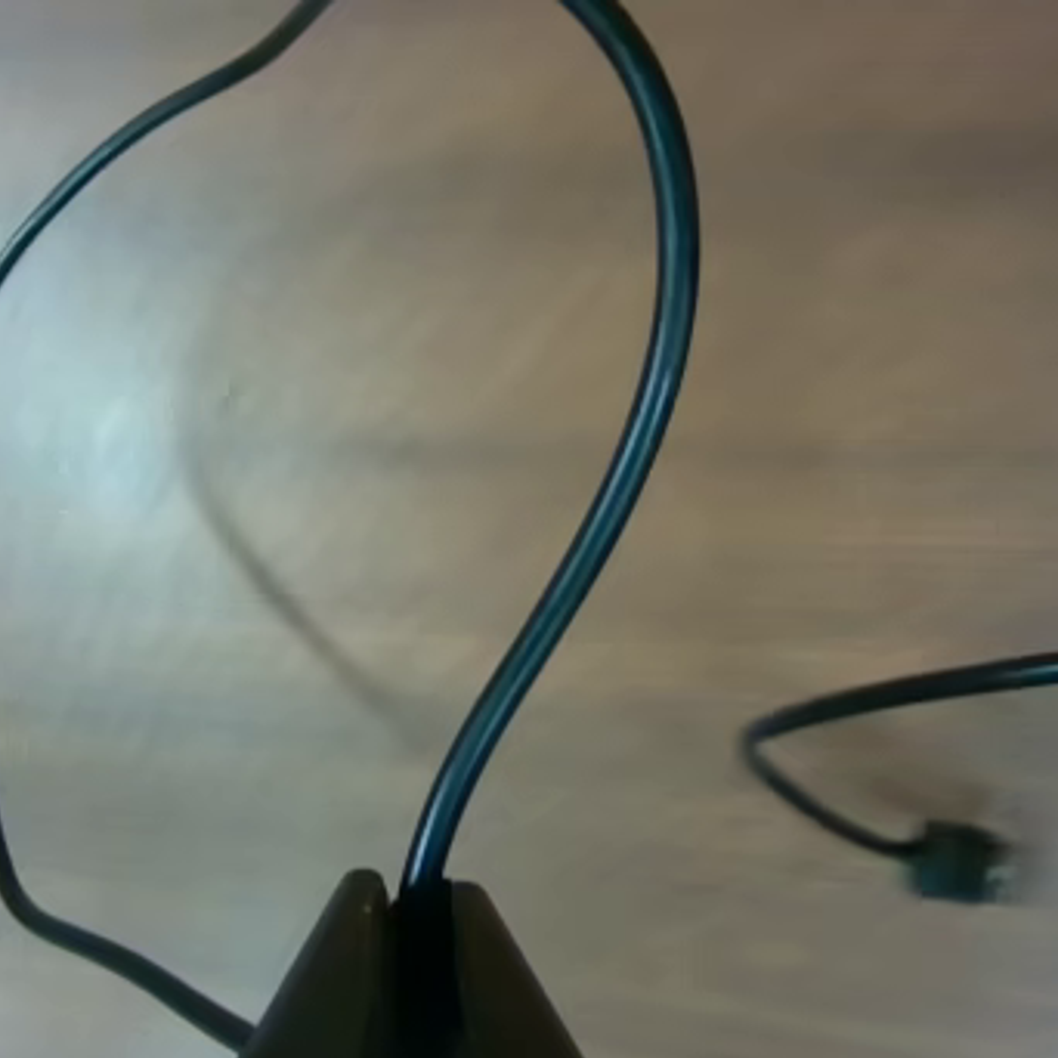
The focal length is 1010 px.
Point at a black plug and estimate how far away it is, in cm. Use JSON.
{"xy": [960, 861], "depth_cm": 20.6}
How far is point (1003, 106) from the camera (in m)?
0.194
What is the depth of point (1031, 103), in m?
0.192
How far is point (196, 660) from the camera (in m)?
0.252
